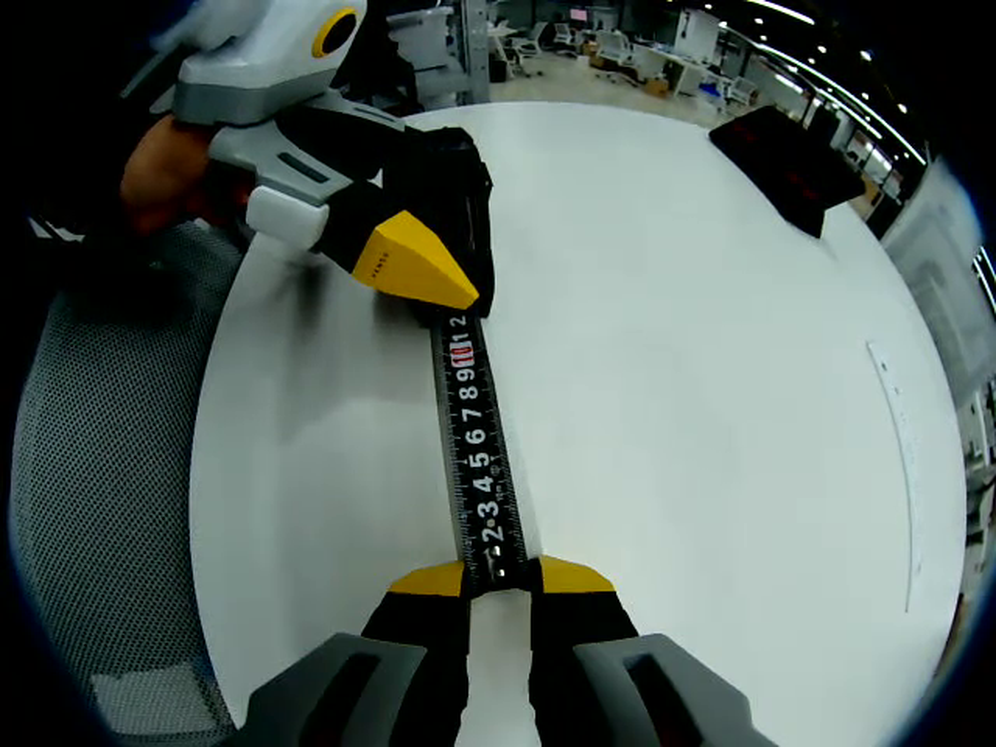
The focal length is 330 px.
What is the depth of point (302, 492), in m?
0.136
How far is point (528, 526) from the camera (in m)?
0.132
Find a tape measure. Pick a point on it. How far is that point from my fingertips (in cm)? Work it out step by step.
Where the fingertips would meet: at (513, 546), depth ≈ 12.5 cm
Tape measure: at (478, 473), depth ≈ 12.0 cm
Forward = object depth - fingertip depth = 12.0 - 12.5 = -0.5 cm
Right of the fingertips ≈ -1.3 cm
Down from the fingertips ≈ -3.3 cm
Total distance = √(forward² + right² + down²) = √((-0.5)² + (-1.3)² + (-3.3)²) = 3.6 cm
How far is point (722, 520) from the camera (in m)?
0.129
